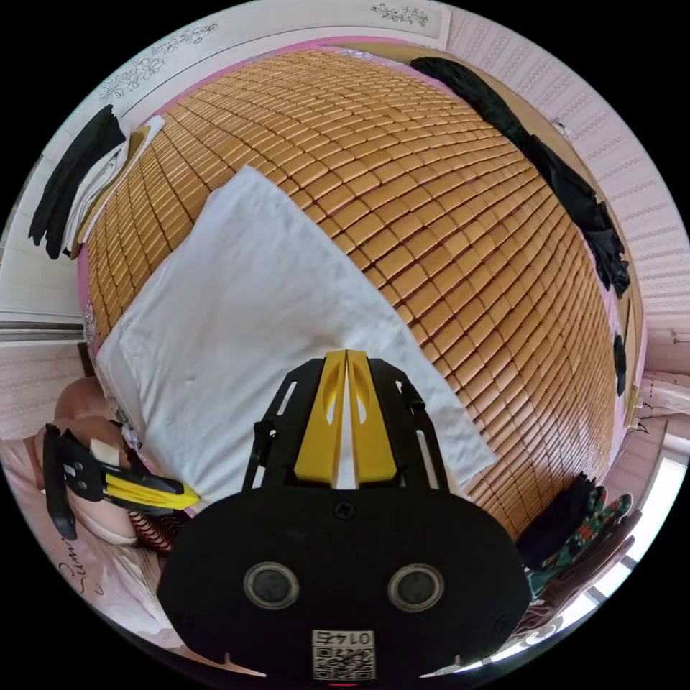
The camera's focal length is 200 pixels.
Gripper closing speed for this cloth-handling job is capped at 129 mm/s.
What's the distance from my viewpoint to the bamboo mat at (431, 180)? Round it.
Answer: 19 centimeters
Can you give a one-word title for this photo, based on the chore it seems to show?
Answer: Laundry
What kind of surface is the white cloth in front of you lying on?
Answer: A brown tiled mat
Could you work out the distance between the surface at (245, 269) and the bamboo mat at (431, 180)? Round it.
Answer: 26 centimeters
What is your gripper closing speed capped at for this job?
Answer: 129 mm/s
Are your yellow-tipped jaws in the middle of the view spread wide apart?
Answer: No, they are closed or nearly closed.
